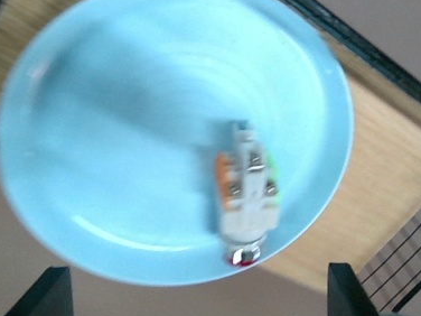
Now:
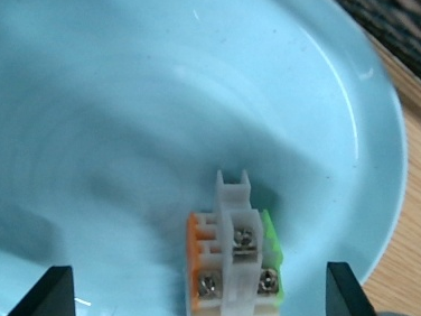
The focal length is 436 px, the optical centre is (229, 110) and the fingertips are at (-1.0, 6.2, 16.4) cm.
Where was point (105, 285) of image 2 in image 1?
[164, 207]
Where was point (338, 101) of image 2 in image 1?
[308, 74]
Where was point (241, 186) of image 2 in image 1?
[249, 131]
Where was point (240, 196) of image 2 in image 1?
[249, 137]
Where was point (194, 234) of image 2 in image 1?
[221, 163]
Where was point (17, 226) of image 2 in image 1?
[107, 166]
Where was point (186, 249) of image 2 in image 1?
[216, 175]
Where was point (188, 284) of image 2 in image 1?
[219, 197]
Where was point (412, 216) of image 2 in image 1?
[365, 152]
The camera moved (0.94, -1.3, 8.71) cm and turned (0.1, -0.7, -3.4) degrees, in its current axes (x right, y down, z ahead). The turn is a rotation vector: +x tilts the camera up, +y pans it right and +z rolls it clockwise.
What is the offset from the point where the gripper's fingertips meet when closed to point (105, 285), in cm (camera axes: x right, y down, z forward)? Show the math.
In image 1: (164, 207)
Lens distortion: small
With the camera's turn undone = (164, 207) rotated by (-0.1, 0.7, 3.4) degrees = (164, 204)
Disparity in y = 204 − 285 = -81 px
Pixels from centre = 204 − 110 = 94 px
Depth = (focal length × move down − pixels from centre × move ahead) / disparity = (436 × (-1.3) − 94 × 8.71) / (-81) = (-566.8 − 818.74) / (-81) = -1385.54 / (-81) = 17.1 cm
Right of the camera = (x − centre x) × depth / focal length = (105 − 229) × 17.1 / 436 = -4.9 cm
Down from the camera = (y − centre y) × depth / focal length = (285 − 110) × 17.1 / 436 = 6.9 cm
Offset = (right, down, depth) − fingertips = (-4.9, 6.9, 17.1) − (-1.0, 6.2, 16.4) = (-3.9, 0.7, 0.7) cm
Between the fingers? maybe
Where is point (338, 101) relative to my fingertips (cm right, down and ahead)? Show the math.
In image 1: (308, 74)
Lens distortion: small
With the camera's turn undone = (308, 74) rotated by (-0.1, 0.7, 3.4) degrees = (315, 80)
Disparity in x = 315 − 338 = -23 px
Pixels from centre = 315 − 229 = 86 px
Depth = (focal length × move right − pixels from centre × move ahead) / disparity = (436 × 0.94 − 86 × 8.71) / (-23) = (409.84 − 749.06) / (-23) = -339.22 / (-23) = 14.7 cm
Right of the camera = (x − centre x) × depth / focal length = (338 − 229) × 14.7 / 436 = 3.7 cm
Down from the camera = (y − centre y) × depth / focal length = (101 − 110) × 14.7 / 436 = -0.3 cm
Offset = (right, down, depth) − fingertips = (3.7, -0.3, 14.7) − (-1.0, 6.2, 16.4) = (4.7, -6.5, -1.7) cm
Between the fingers? no
